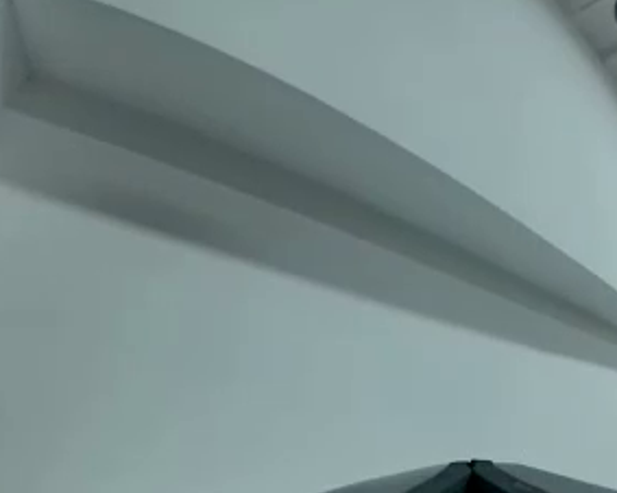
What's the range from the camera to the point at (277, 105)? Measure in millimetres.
389
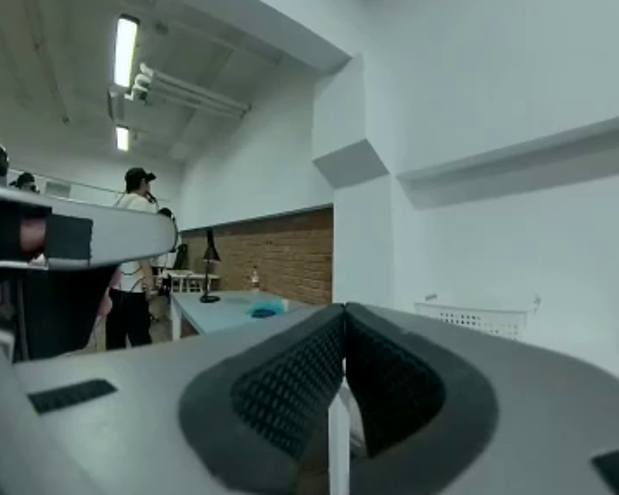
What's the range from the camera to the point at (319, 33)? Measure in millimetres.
954
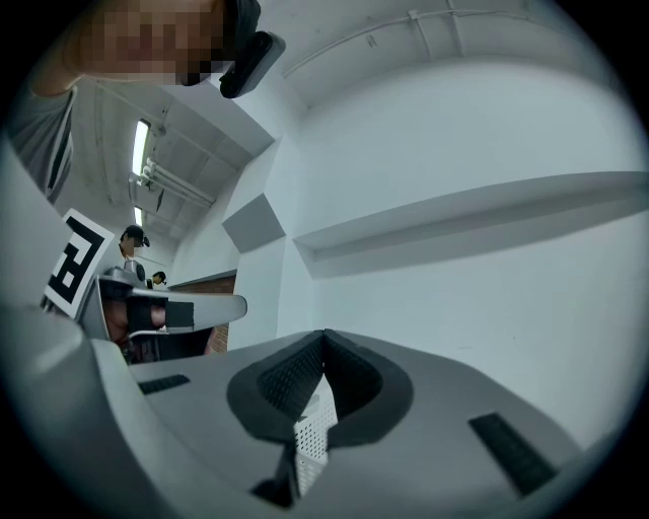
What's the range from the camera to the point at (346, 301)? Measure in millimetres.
580
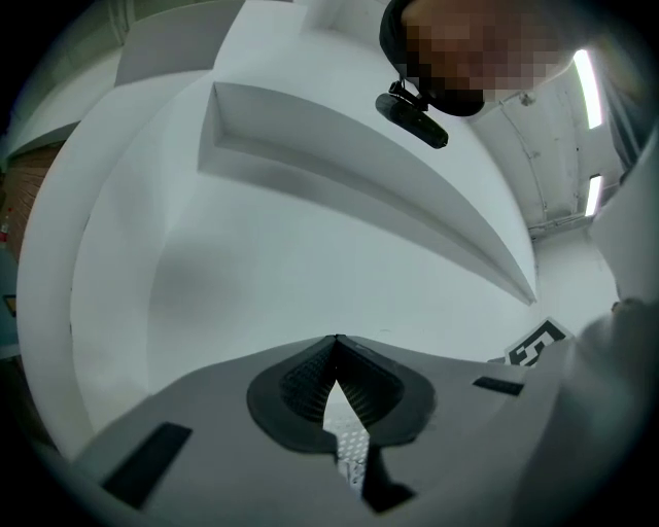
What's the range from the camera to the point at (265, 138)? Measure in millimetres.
328
